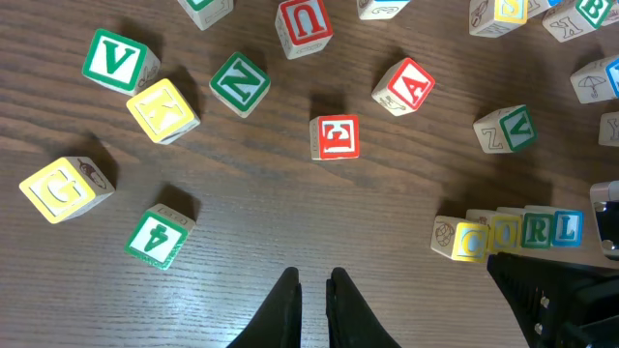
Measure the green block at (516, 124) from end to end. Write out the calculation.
Actual span ≈ 2.9 cm
Edges: (512, 112), (525, 146)
Apparent span = √((525 − 512)² + (146 − 112)²) = 36 px
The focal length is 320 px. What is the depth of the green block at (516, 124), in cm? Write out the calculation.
Depth = focal length × actual span ÷ apparent span = 320 × 2.9 ÷ 36 = 25.8 cm
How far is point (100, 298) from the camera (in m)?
0.220
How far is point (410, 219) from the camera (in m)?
0.267
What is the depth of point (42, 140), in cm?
20.8
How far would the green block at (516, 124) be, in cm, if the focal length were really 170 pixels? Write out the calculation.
Depth = focal length × actual span ÷ apparent span = 170 × 2.9 ÷ 36 = 13.7 cm
